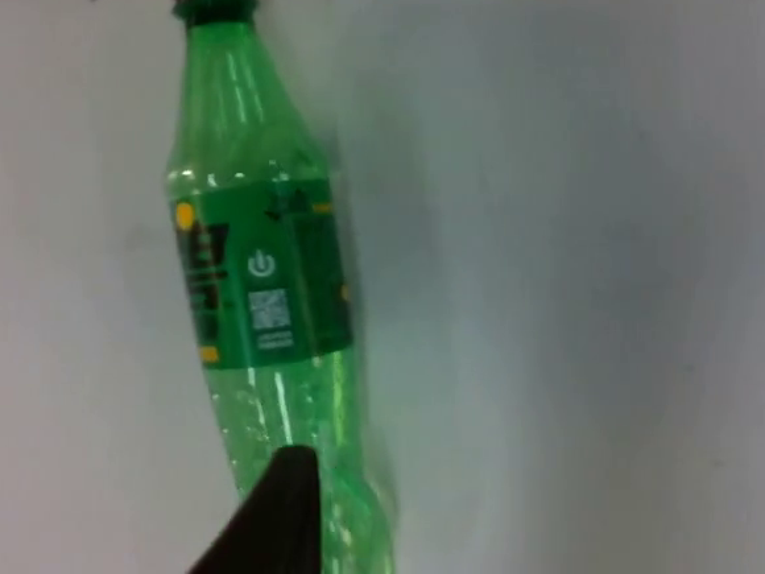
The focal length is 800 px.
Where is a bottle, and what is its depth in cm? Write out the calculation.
Position in the image: (248, 172)
Opposite edges: (186, 281), (339, 255)
Size in pixels = sqrt((339 - 186)^2 + (281 - 255)^2) = 155 px
True size: about 5.5 cm
Distance = focal length * true size / size in pixels = 800 * 5.5 / 155 = 28.4 cm
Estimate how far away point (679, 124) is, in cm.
30.6
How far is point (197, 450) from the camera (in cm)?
34.2
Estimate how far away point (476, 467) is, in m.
0.33
